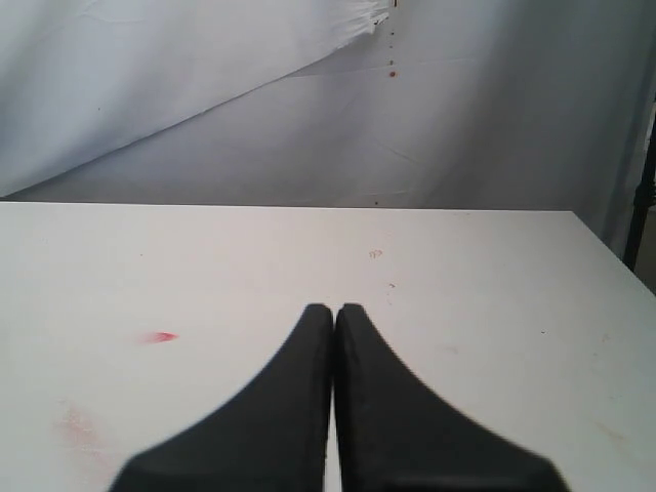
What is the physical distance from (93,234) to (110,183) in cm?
39.6

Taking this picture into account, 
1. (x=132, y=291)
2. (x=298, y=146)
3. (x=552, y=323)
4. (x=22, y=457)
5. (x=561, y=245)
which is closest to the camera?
(x=22, y=457)

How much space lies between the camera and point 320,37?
85.9cm

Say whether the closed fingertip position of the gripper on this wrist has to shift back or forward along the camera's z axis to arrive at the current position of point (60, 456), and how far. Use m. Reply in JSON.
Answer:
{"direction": "forward", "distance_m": 0.221}

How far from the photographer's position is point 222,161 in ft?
3.16

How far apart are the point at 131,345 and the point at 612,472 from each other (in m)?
0.38

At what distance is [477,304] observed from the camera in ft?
1.64

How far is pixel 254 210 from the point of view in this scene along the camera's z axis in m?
0.70

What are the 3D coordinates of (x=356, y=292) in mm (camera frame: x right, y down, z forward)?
(30, 68, 518)

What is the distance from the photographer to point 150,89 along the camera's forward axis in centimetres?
90.2

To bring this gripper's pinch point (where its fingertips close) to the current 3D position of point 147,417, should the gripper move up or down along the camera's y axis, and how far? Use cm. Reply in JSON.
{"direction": "down", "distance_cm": 10.6}

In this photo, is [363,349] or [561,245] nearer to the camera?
[363,349]

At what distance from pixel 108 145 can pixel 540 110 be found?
2.613 feet

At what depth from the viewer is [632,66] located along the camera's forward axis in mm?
882

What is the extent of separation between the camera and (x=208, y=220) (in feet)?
2.19

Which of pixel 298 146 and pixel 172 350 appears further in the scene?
pixel 298 146

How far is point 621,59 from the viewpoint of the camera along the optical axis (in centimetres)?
87.9

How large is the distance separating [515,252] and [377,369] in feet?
1.81

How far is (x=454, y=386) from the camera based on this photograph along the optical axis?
1.313 feet

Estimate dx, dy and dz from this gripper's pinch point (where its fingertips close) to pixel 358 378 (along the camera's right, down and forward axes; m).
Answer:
(0.003, -0.009, -0.038)

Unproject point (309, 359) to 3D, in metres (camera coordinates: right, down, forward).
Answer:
(-0.003, 0.023, 0.088)

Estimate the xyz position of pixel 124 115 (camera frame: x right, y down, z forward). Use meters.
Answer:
(-0.367, -0.201, 0.923)

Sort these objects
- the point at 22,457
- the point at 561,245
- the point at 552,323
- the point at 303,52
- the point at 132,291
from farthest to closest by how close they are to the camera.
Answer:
the point at 303,52, the point at 561,245, the point at 132,291, the point at 552,323, the point at 22,457

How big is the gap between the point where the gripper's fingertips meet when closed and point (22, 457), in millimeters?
324

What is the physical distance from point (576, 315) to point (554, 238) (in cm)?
16.5

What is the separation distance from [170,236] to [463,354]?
37.9 cm

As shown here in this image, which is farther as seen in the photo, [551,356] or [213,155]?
[213,155]
